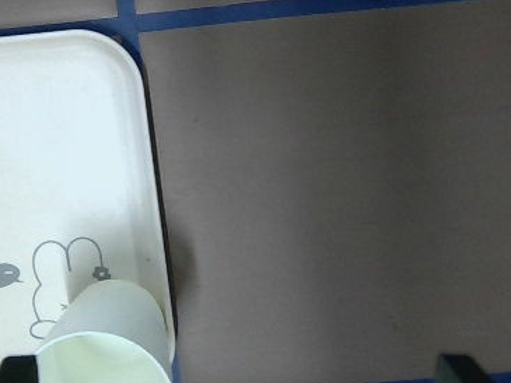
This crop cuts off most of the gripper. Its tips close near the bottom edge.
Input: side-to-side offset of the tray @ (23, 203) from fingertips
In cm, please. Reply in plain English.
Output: Just about 11.4cm left.
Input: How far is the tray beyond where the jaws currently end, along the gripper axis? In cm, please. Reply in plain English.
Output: 22.1cm more.
